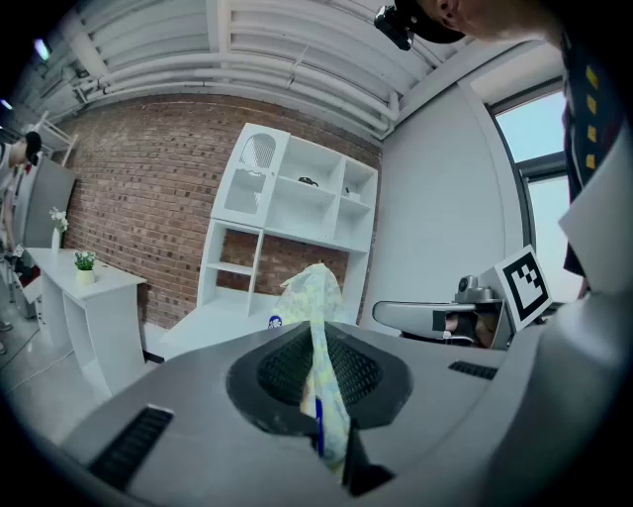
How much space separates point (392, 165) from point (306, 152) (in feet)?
3.300

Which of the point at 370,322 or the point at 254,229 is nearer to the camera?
the point at 254,229

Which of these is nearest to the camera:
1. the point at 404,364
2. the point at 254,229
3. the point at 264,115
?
the point at 404,364

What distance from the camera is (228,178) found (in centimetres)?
72.1

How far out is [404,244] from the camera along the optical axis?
1175mm

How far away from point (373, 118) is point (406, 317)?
1699mm

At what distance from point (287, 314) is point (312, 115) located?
183.8 centimetres

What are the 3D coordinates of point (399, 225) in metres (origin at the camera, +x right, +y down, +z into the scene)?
(0.757, -0.236, 1.253)

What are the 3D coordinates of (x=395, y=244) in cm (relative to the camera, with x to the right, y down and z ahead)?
(71.6, -6.4, 126.3)

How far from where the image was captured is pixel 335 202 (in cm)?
94.6

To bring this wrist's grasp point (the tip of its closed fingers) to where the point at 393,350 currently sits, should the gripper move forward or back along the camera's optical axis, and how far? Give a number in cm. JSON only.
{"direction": "back", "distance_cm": 5.0}

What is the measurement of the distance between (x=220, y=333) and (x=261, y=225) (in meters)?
0.567

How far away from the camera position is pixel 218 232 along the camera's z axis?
793mm

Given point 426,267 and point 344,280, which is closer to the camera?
point 426,267

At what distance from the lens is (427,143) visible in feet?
3.198

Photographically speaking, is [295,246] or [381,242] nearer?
[295,246]

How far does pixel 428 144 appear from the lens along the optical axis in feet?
3.172

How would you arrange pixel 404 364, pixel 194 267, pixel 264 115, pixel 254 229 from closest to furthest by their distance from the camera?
pixel 404 364 → pixel 254 229 → pixel 194 267 → pixel 264 115

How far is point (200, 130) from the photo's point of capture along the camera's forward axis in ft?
2.916

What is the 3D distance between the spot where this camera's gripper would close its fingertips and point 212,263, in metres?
0.875

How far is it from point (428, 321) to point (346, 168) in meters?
1.200

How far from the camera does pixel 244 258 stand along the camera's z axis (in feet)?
3.452

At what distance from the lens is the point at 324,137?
1279mm

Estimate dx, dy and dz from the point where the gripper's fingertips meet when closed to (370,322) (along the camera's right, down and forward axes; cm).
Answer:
(51.9, 64.0, 121.5)

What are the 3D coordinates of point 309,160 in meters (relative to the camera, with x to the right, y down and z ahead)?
(-0.055, -0.707, 1.066)

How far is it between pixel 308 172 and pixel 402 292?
1241 mm

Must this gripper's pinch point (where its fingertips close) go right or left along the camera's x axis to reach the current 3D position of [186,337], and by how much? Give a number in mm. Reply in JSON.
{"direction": "left", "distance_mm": 513}
